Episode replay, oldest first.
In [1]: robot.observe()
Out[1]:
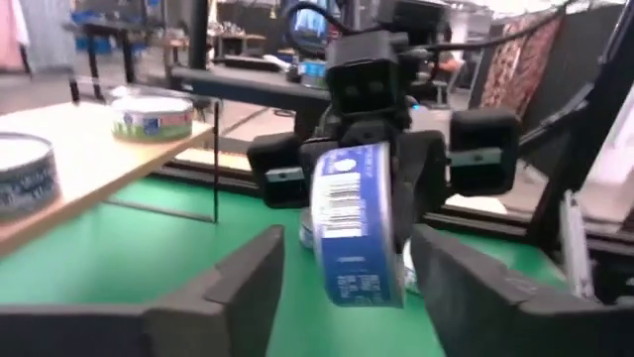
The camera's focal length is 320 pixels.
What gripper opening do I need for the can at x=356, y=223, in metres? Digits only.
0.03
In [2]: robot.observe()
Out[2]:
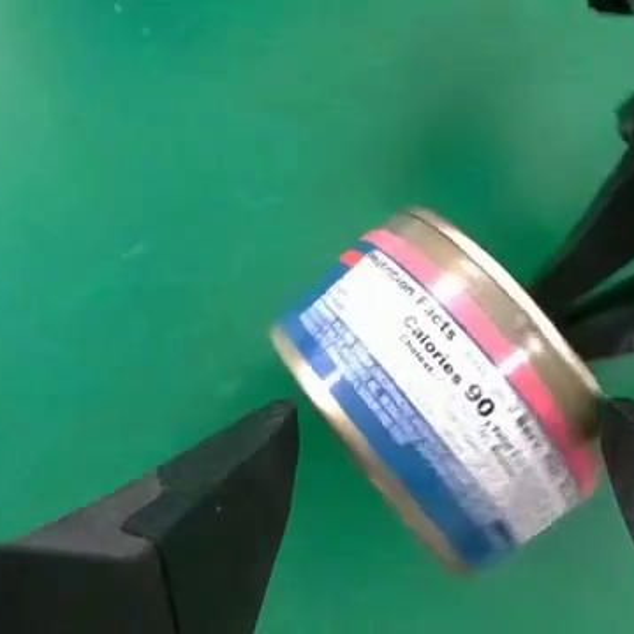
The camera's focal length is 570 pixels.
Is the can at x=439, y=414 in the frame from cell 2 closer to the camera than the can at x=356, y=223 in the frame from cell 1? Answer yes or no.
Yes.
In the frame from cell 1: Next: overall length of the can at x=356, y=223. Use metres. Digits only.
0.07
